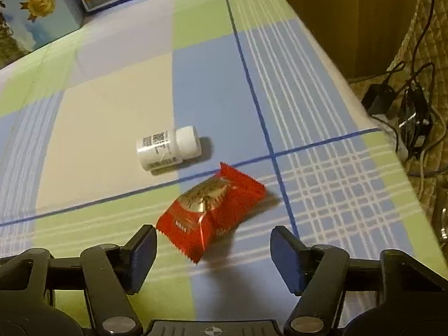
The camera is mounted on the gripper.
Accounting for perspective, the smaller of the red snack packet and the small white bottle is the small white bottle.
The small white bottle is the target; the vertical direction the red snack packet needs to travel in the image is up.
